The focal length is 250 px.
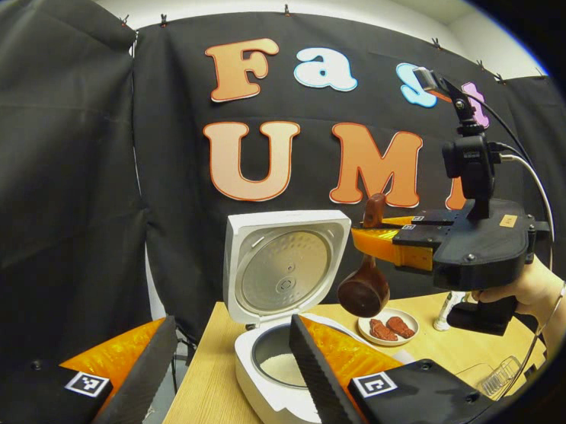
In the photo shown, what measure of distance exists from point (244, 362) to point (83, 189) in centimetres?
66.3

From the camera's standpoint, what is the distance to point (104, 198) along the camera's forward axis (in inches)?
24.56

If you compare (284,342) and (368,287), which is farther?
(284,342)

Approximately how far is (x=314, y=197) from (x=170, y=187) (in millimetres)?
529

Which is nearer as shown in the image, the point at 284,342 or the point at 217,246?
the point at 284,342

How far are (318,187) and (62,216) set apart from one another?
0.79m

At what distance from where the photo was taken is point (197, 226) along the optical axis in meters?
0.91

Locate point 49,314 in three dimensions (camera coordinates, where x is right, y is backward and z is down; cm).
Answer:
(-57.6, -34.5, 30.1)

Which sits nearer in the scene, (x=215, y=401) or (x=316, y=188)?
(x=215, y=401)

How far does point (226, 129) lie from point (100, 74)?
53.0 centimetres

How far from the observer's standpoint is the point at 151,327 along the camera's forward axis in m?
0.11

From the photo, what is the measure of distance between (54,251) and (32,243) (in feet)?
0.26

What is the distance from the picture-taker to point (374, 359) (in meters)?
0.09

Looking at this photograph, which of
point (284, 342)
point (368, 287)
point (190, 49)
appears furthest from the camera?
point (190, 49)

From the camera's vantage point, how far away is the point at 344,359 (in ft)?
0.30

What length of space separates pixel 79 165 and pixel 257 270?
0.61 meters

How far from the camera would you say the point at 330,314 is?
28.33 inches

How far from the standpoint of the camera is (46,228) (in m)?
0.38

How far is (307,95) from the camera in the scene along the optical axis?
2.512 ft

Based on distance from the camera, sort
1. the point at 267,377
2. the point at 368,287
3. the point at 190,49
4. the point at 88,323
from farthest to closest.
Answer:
the point at 190,49 → the point at 88,323 → the point at 267,377 → the point at 368,287

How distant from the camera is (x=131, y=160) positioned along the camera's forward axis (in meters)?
0.76

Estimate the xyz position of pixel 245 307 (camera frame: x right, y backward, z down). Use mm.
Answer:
(-62, -411, 200)

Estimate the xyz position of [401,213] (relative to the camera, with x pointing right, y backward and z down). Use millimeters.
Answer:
(446, -832, 2)
